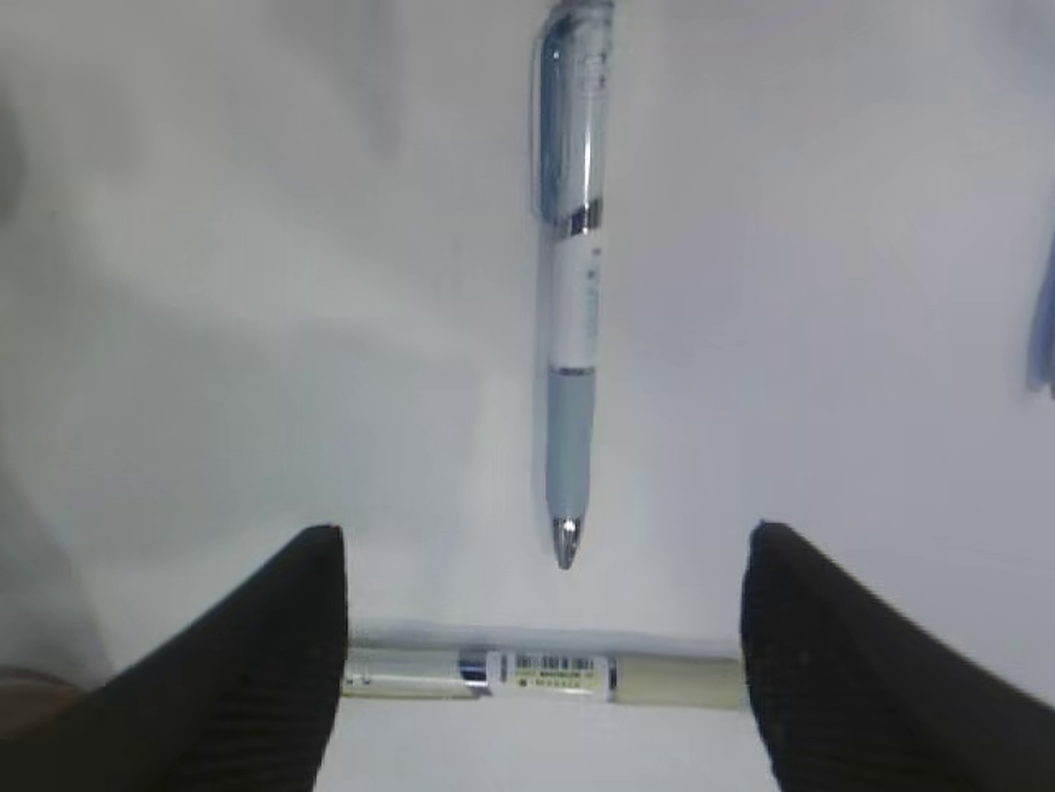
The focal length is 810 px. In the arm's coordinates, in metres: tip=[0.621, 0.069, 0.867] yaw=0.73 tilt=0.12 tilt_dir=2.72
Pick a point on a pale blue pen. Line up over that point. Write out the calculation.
Pale blue pen: at (577, 37)
Going straight down, the gripper lands at: (556, 409)
Offset right in the image: about 0.004 m
Offset up in the image: about 0.087 m
Image right, in the arm's axes = (cos(yaw), sin(yaw)) = (cos(0.73), sin(0.73)) = (0.745, 0.667)
Image up, in the arm's axes = (-sin(yaw), cos(yaw)) = (-0.667, 0.745)
Move = offset right * image right + offset up * image up = 0.004 * (0.745, 0.667) + 0.087 * (-0.667, 0.745) = (-0.055, 0.067) m
Goal = tip + move = (0.621, 0.069) + (-0.055, 0.067) = (0.566, 0.136) m
Length of the move = sqrt((-0.055)^2 + 0.067^2) = 0.087 m
Already lined up (within 0.02 m)? 0.087 >= 0.02, so no
